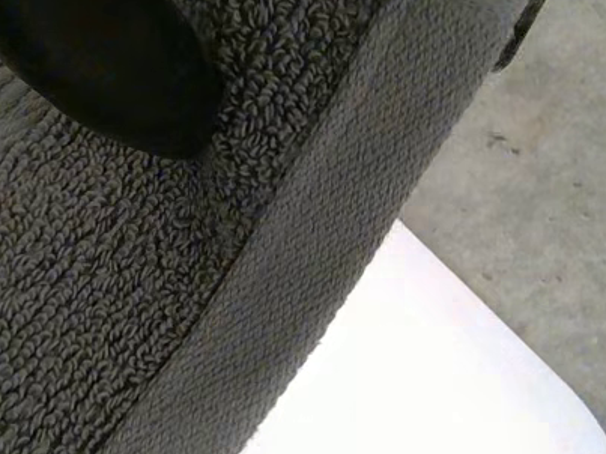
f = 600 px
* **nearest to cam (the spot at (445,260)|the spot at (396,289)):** the spot at (396,289)
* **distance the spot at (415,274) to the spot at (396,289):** 4.4 cm
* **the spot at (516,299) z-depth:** 53.3 cm
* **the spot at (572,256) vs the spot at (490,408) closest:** the spot at (490,408)
